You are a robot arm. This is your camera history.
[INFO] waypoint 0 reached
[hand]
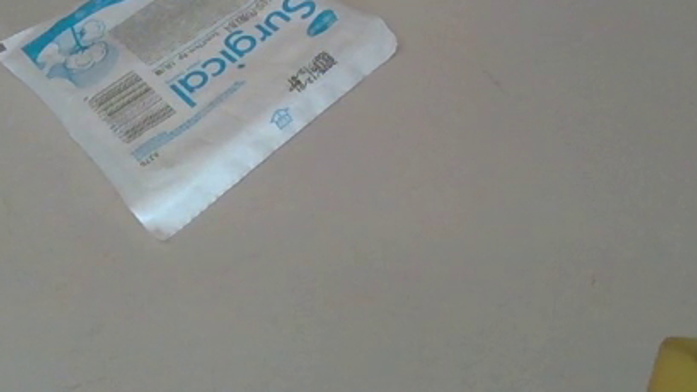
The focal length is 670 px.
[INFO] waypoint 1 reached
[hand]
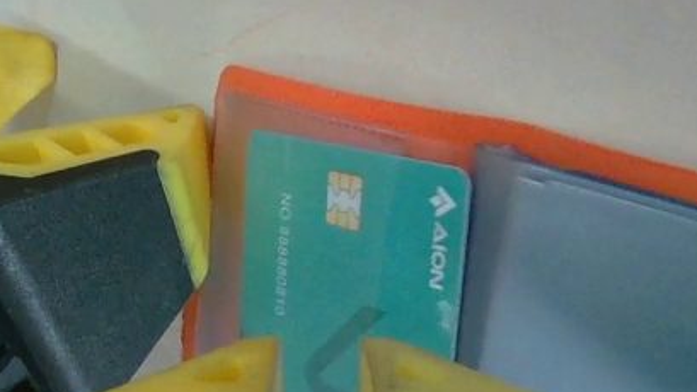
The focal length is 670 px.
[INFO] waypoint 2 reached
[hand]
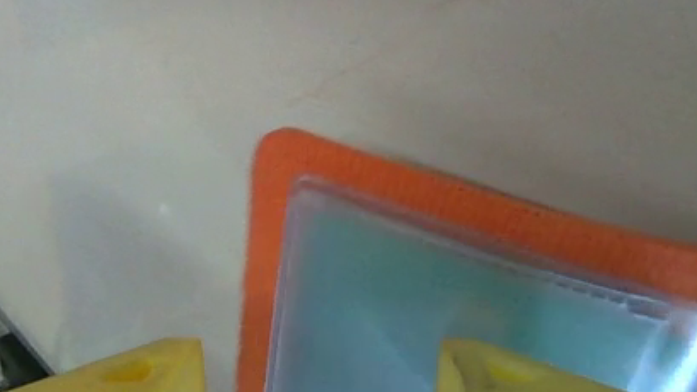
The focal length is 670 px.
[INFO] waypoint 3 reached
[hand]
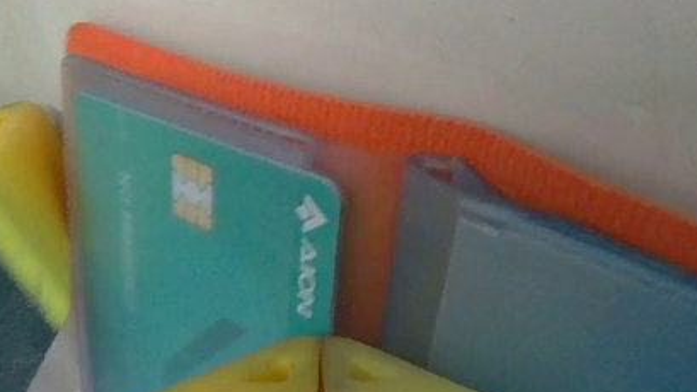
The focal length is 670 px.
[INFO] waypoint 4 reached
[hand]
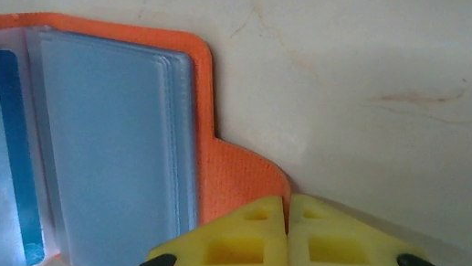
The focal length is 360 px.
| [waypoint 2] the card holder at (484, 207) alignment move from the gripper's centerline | 28 millimetres right, then 9 millimetres up |
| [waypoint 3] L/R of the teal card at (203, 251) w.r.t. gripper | Left |
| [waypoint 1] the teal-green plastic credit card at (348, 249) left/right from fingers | 6 millimetres right |
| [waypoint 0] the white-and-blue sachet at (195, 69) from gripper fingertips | 144 millimetres |
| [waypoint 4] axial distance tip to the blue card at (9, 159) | 29 millimetres |
